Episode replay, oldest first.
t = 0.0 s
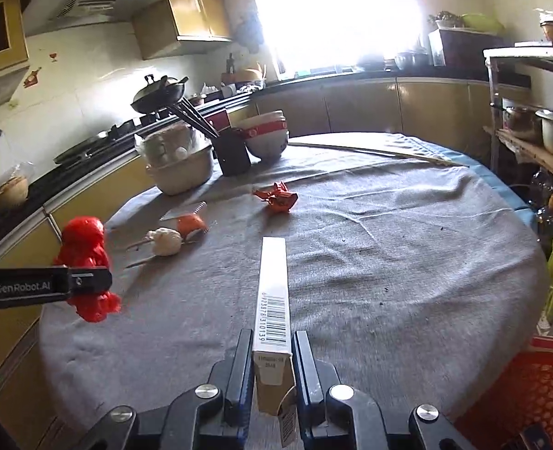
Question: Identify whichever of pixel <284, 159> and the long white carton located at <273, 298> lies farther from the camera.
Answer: Pixel <284, 159>.

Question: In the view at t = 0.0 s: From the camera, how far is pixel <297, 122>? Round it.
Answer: 65 in.

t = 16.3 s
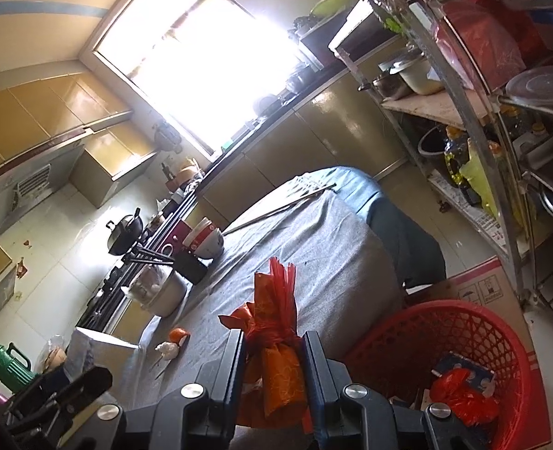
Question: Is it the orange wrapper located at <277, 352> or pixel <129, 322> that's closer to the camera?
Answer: The orange wrapper located at <277, 352>.

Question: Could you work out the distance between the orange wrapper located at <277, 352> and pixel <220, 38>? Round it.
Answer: 98 in.

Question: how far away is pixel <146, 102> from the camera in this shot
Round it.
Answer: 84 in.

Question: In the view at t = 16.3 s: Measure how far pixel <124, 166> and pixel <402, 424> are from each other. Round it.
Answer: 86 in.

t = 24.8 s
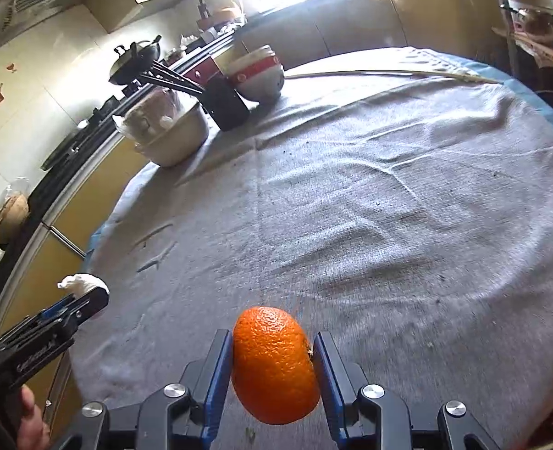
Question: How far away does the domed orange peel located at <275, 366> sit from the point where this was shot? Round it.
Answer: 4 in.

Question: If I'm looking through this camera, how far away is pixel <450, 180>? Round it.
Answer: 9 in.

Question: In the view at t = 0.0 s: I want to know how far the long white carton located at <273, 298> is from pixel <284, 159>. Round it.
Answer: 23 in.

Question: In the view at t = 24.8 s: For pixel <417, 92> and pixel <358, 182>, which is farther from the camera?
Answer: Pixel <417, 92>.

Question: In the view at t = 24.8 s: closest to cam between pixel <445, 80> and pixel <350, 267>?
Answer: Pixel <350, 267>.

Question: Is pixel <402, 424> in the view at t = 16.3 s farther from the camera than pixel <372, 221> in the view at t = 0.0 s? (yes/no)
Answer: No.

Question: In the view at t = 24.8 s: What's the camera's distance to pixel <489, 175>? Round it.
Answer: 8 in.

